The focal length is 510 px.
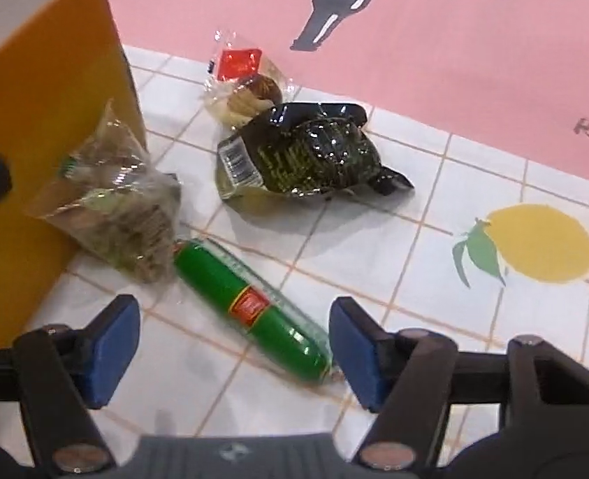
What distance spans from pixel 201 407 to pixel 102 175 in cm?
10.6

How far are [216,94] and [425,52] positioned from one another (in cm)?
16.0

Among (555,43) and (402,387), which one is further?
(555,43)

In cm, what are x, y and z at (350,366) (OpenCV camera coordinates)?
(1.4, 3.0, 12.2)

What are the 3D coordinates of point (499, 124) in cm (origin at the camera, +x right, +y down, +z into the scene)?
(12.5, -6.6, 29.4)

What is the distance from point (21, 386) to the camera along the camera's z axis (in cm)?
7.4

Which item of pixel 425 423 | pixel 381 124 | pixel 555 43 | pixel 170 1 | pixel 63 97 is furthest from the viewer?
pixel 170 1

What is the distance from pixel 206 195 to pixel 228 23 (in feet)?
0.53

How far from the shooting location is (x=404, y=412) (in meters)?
0.07

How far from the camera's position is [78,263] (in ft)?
0.79

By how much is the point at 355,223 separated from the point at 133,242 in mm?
106

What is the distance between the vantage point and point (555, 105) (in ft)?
0.99

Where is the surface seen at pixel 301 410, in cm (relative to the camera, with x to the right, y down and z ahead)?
(0.4, 6.9, 20.3)

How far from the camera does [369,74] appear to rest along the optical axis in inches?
12.55

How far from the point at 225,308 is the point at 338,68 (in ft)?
0.61

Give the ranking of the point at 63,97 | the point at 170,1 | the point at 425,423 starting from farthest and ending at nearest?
the point at 170,1, the point at 63,97, the point at 425,423

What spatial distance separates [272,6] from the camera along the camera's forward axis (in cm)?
36.8

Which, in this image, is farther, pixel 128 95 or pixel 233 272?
pixel 128 95

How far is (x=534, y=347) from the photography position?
3.50 inches

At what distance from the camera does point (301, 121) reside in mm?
258

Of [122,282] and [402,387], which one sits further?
[122,282]

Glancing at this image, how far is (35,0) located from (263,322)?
185 mm

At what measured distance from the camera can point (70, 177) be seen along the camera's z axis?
0.21 meters
